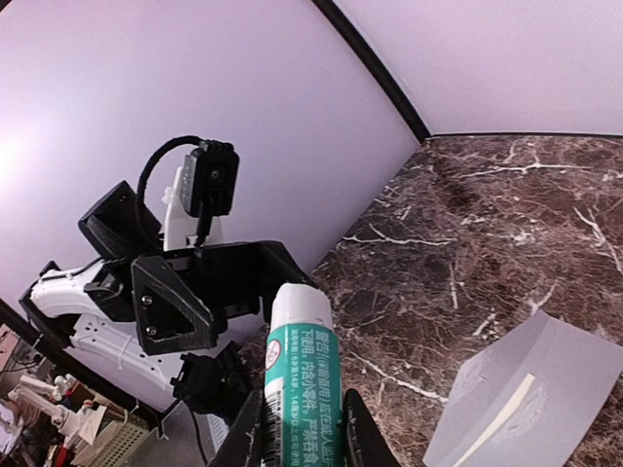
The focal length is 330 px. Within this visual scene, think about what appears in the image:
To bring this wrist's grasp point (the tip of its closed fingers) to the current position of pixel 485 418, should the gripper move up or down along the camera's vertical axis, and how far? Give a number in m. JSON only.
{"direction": "down", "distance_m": 0.146}

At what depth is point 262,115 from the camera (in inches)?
26.73

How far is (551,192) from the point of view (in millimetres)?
411

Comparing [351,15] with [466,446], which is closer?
[466,446]

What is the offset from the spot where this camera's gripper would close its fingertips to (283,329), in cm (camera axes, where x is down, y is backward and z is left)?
(-2.2, -0.7, 0.6)

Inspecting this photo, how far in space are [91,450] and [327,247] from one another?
2.637 feet

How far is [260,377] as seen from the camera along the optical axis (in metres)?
0.591

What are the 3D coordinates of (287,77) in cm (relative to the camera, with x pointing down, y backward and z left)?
(-34.7, -68.4, 3.3)

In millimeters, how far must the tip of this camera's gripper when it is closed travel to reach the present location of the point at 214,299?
169

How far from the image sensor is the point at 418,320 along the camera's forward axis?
44.9 cm

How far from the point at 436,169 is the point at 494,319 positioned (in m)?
0.399

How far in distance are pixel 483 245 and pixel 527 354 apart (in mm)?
195

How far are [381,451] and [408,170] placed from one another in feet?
2.468

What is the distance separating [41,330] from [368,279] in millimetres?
575

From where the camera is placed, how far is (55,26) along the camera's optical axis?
1.500 feet

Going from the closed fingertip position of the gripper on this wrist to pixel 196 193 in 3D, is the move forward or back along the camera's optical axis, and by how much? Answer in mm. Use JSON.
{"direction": "forward", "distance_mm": 130}

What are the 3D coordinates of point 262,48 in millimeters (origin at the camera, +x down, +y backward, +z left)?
(-406, -648, 87)

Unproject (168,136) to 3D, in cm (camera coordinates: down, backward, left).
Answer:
(-19.5, -61.2, 26.7)

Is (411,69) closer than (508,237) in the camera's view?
No

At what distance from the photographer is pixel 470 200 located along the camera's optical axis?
1.759 feet

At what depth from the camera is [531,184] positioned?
17.79 inches

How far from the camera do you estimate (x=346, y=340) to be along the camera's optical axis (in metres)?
0.520

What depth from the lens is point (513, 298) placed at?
1.181 feet

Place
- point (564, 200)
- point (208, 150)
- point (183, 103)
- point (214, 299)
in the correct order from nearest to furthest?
point (208, 150), point (214, 299), point (564, 200), point (183, 103)

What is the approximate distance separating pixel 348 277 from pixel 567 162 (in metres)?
0.449

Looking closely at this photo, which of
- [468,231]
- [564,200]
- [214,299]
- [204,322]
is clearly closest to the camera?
[204,322]

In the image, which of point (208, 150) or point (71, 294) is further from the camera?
point (71, 294)
